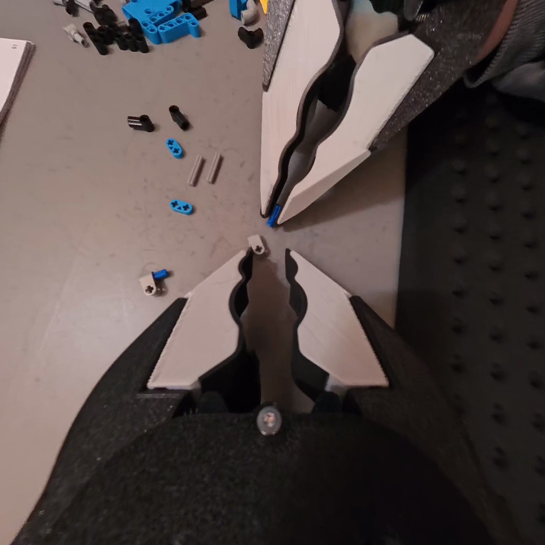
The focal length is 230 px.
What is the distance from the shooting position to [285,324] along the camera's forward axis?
0.148 m

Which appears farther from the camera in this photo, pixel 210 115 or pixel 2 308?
pixel 210 115

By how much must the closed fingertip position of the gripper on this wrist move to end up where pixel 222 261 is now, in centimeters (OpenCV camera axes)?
(-3.4, 0.7, 0.1)

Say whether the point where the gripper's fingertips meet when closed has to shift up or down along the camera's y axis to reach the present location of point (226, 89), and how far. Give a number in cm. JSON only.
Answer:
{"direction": "up", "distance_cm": 13.2}

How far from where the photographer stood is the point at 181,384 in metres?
0.063

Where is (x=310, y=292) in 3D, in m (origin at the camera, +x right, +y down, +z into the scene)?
(0.016, 0.009, 0.097)

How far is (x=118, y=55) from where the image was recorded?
0.182 meters

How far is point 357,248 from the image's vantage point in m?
0.163

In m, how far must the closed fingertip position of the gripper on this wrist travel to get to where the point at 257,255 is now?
0.012

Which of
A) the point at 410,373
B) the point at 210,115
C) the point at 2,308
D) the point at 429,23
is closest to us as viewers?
the point at 410,373

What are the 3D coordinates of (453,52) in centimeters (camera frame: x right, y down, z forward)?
(7.3, -8.8, 9.2)

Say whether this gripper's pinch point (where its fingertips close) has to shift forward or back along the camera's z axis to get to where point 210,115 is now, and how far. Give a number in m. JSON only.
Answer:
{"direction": "forward", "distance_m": 0.025}

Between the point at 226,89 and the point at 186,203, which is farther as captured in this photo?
the point at 226,89

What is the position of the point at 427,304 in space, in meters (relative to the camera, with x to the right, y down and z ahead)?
(0.095, 0.020, 0.141)

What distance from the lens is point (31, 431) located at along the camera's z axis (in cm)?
12.5

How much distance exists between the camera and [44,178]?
15.6 centimetres

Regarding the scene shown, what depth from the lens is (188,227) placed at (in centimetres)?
15.7

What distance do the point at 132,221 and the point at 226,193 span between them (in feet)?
0.217

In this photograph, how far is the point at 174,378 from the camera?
0.210 feet

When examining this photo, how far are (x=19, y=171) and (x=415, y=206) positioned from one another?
0.904 feet

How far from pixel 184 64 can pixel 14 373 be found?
245 mm

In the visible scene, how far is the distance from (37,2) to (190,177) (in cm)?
20.6

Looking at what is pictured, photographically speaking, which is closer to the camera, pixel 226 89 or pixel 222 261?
pixel 222 261

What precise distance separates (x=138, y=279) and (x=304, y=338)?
4.77 inches

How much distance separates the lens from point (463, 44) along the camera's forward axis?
9.0 centimetres

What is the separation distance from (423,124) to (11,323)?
310mm

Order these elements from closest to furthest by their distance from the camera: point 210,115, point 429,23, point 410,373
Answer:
point 410,373 → point 429,23 → point 210,115
